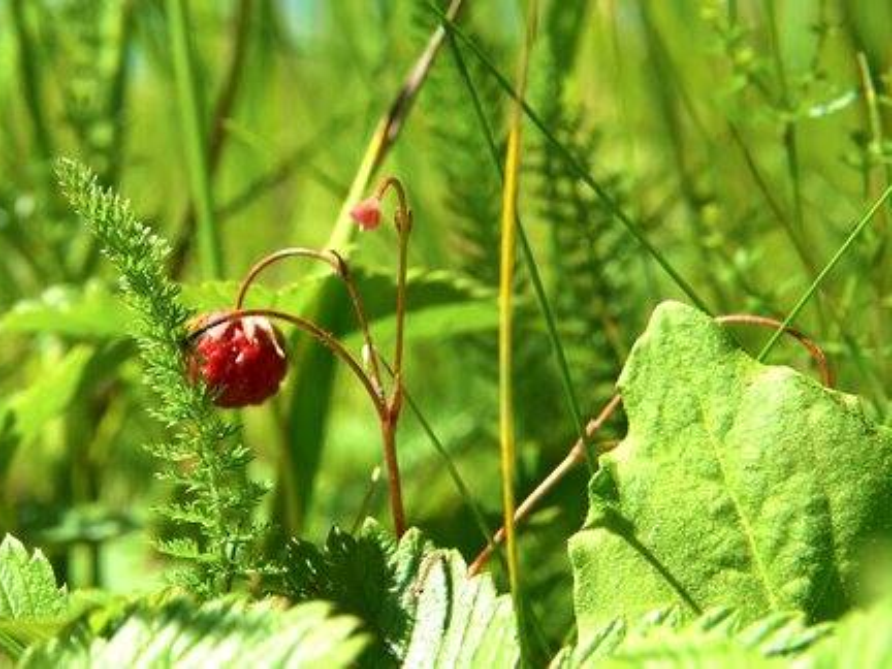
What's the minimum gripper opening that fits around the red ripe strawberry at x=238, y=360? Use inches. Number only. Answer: 0.5
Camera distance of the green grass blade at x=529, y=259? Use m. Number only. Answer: 0.345
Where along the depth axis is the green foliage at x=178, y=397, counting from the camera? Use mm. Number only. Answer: 325
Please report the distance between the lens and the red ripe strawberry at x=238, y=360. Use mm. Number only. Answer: 363
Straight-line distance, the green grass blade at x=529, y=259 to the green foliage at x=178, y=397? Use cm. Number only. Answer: 5.2
